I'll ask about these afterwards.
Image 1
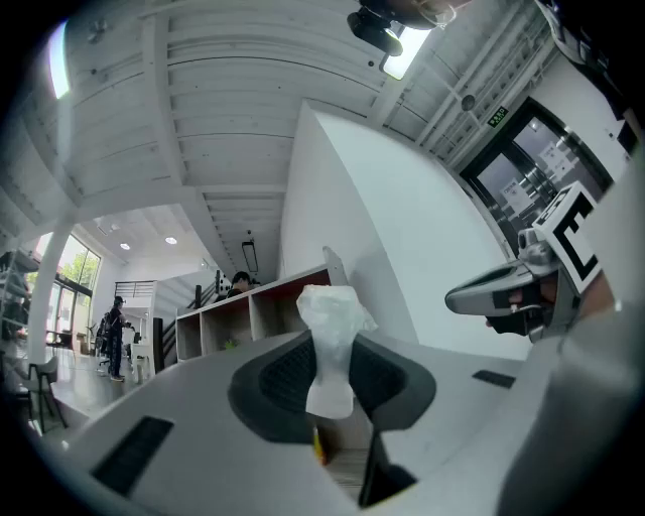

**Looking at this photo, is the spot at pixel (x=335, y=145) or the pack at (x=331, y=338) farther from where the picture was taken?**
The spot at pixel (x=335, y=145)

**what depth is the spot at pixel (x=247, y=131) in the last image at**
114.7 cm

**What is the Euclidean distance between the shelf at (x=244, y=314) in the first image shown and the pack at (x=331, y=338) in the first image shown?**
60.3 cm

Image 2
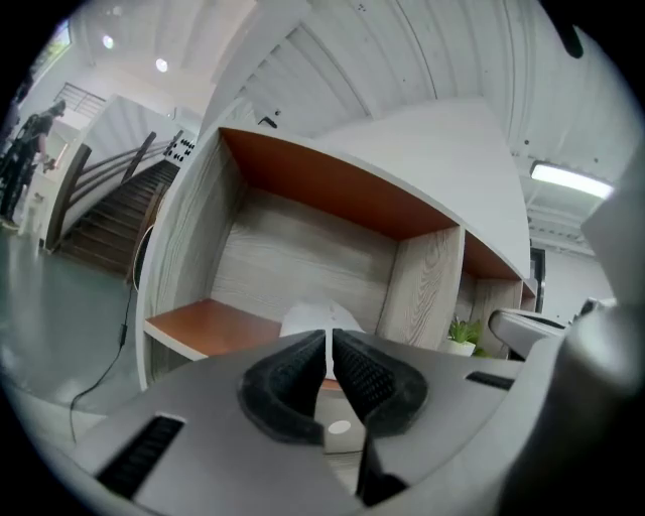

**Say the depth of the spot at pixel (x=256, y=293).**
22.7 cm

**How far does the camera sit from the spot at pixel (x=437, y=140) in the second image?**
73.2 cm

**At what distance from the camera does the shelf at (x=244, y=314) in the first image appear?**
55.8 cm

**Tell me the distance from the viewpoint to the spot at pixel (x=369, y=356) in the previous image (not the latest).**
7.8 cm

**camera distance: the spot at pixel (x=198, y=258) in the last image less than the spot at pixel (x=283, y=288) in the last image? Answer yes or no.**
Yes

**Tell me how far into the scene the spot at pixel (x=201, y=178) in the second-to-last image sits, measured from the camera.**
133.7 cm

